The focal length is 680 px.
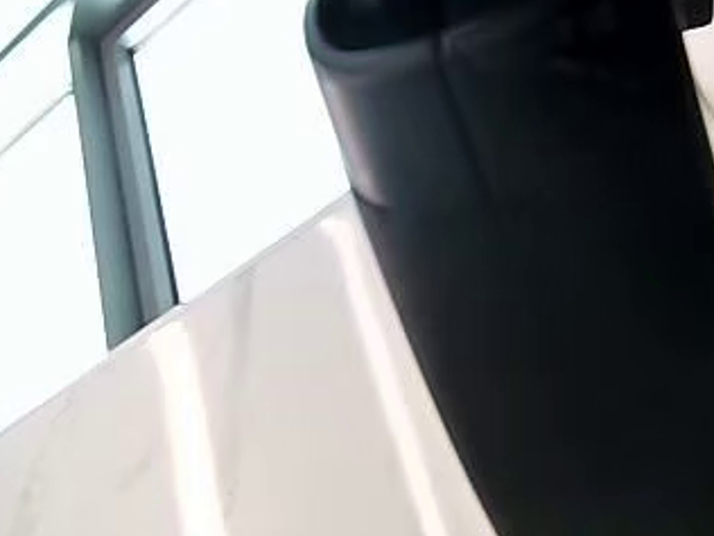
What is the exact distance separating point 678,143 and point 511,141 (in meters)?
0.013

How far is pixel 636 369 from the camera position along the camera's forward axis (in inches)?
2.32

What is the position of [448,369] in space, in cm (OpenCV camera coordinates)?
(0.9, 1.0, 6.6)

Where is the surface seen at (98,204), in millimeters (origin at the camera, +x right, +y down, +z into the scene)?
(-492, -128, 1449)

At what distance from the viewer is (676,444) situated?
6.0 cm

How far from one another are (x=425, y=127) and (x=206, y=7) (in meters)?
1.548

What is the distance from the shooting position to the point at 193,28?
58.89 inches

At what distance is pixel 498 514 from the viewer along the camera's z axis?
7.3cm

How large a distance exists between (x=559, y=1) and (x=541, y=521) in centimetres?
5.0

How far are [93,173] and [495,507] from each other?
1.511 m

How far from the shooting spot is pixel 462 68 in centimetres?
5.0

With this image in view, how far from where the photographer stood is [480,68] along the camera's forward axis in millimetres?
49

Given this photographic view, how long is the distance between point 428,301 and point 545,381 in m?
0.013

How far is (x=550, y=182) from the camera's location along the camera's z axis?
0.052 m

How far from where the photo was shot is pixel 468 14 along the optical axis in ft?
0.160

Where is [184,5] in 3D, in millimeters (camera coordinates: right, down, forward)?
(-366, -568, 1531)

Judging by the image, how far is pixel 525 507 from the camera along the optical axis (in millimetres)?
69
